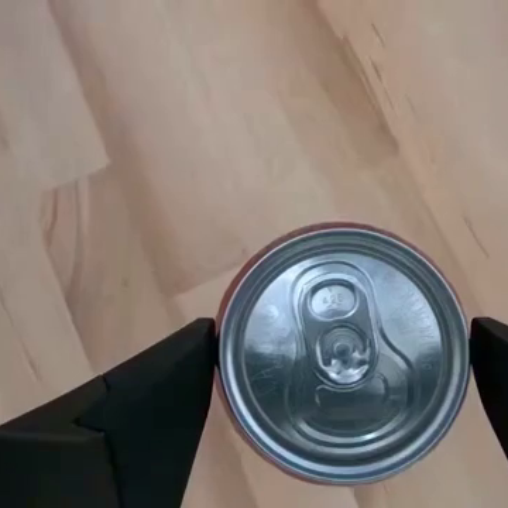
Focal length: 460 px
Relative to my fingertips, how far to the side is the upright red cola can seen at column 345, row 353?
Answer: 0.2 cm left
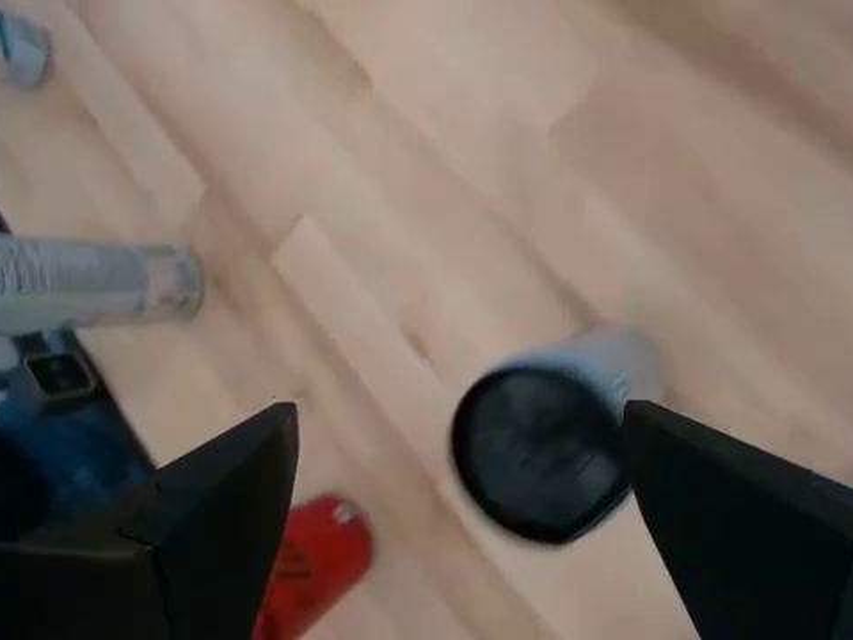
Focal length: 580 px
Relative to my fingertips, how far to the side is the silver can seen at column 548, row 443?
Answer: 2.9 cm right
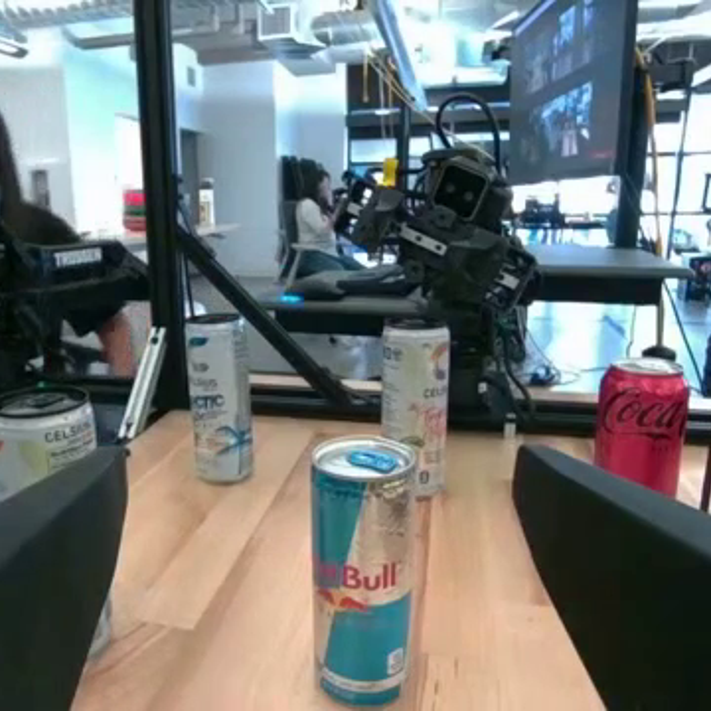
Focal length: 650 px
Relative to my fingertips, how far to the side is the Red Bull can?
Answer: 3.5 cm right
